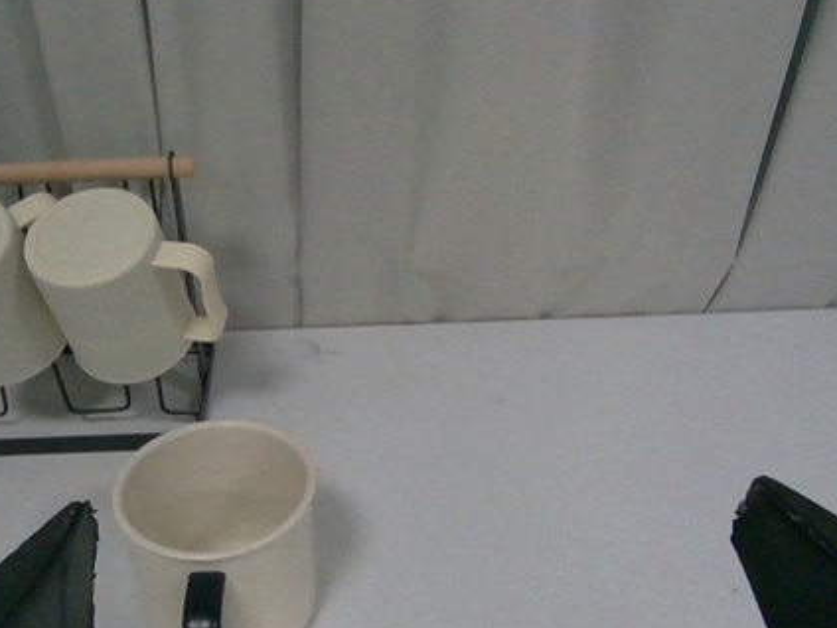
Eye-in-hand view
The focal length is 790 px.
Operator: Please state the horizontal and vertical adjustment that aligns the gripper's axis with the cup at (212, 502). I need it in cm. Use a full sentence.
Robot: The sideways and vertical offset from the gripper's axis to the cup at (212, 502) is 6.8 centimeters to the left and 22.9 centimeters down.
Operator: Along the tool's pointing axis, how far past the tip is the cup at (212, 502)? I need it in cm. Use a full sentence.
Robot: Counting only the direction the gripper points, the cup at (212, 502) is ahead of the jaw tips by 25.0 centimeters.
